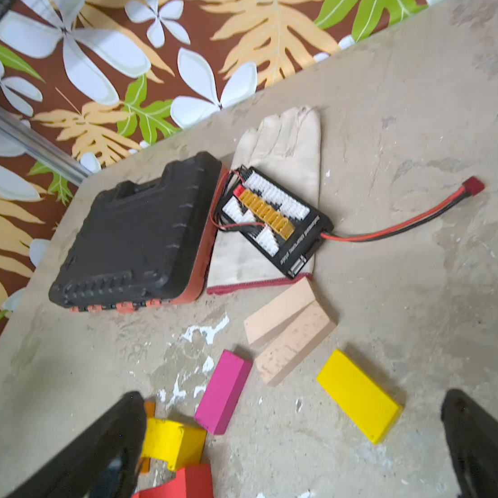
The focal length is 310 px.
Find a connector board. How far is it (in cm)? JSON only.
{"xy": [274, 219], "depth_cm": 31.4}
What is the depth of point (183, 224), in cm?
35.3
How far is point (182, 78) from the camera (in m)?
0.573
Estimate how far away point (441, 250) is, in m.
0.248
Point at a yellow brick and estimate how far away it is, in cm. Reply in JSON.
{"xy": [357, 395], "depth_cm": 21.7}
